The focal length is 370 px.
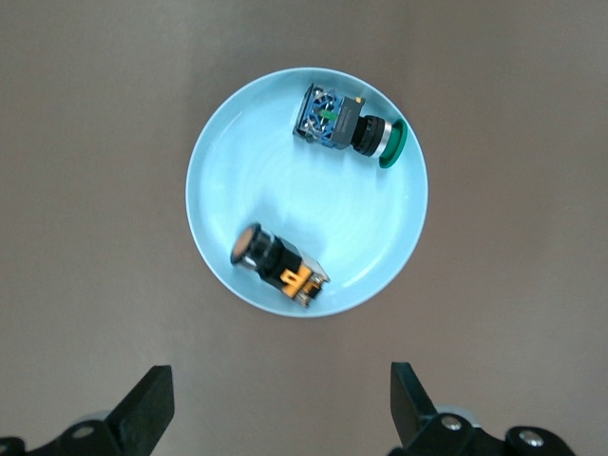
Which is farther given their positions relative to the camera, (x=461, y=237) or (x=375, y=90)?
(x=461, y=237)

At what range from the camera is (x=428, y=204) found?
315 mm

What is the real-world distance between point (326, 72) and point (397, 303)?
198 mm

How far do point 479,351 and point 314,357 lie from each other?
16.3cm

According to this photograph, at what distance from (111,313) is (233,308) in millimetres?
89

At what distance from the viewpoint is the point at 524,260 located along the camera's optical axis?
346 millimetres

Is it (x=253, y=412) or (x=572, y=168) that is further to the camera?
(x=572, y=168)

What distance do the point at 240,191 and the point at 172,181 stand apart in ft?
0.163

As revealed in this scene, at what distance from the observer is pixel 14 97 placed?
0.238m

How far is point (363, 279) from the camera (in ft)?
1.002

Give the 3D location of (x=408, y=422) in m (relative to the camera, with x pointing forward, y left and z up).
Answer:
(0.120, -0.034, -0.063)

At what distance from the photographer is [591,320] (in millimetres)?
374

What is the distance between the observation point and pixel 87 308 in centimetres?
26.9

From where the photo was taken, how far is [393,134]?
0.270 m

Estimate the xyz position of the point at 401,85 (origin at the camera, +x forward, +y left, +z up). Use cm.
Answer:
(29.3, -7.5, 11.7)

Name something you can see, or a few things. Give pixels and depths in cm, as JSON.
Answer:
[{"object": "orange switch", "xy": [277, 266], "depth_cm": 25.5}, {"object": "green-capped switch", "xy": [347, 125], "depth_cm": 25.9}, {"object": "blue plate", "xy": [228, 181], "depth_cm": 27.3}]

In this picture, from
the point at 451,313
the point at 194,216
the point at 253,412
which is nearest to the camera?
the point at 194,216

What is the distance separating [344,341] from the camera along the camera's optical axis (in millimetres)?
319
